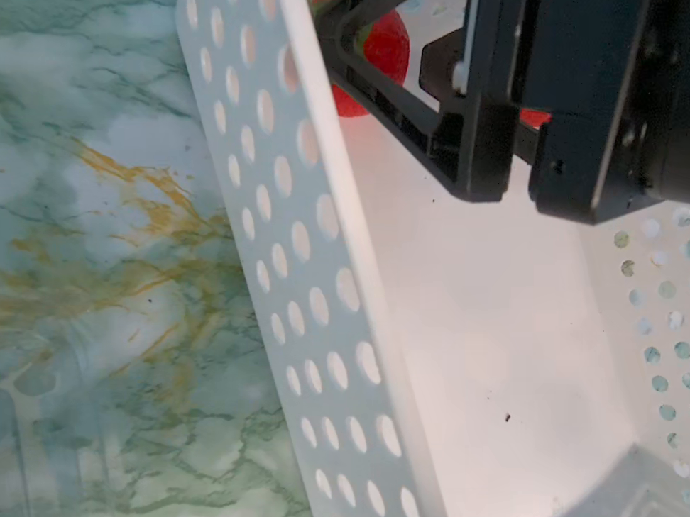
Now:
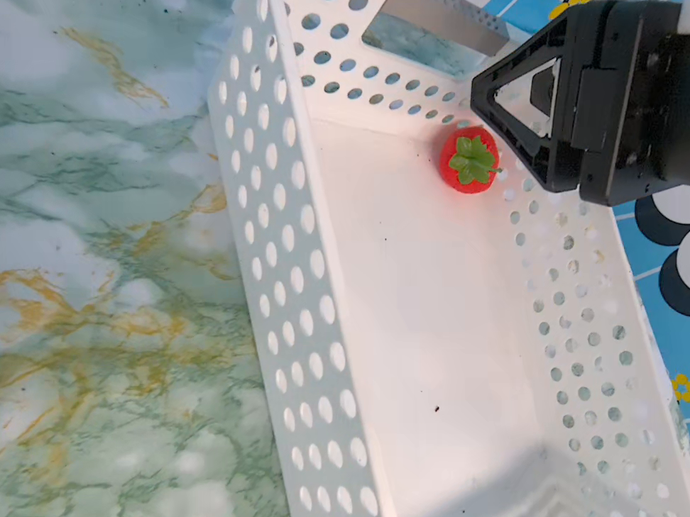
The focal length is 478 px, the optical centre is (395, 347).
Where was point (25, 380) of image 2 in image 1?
[152, 291]
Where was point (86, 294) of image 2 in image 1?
[215, 203]
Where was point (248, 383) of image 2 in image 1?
hidden
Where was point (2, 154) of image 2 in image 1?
[135, 36]
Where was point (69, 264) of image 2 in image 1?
[199, 167]
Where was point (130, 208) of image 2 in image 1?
hidden
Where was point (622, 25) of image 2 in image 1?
moved
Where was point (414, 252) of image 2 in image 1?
hidden
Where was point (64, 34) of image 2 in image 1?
out of view
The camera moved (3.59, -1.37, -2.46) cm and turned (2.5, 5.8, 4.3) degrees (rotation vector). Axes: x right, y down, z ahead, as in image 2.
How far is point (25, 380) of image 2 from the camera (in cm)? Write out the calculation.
Same point in image 1: (152, 291)
Lens distortion: small
Corrected for the turn = (152, 291) rotated by (-2.5, -5.8, -4.3) degrees = (86, 331)
Disparity in x = 86 - 25 = 61 px
Pixels from centre = 86 - 395 = -309 px
Depth = (focal length × move right - pixels from centre × move ahead) / disparity = (478 × 3.59 - (-309) × (-2.46)) / 61 = (1716.02 - 760.14) / 61 = 955.88 / 61 = 15.7 cm
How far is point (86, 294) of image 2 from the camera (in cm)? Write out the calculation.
Same point in image 1: (215, 203)
Lens distortion: small, but non-square pixels can throw off triangulation
Depth by eye ≈ 17.2 cm
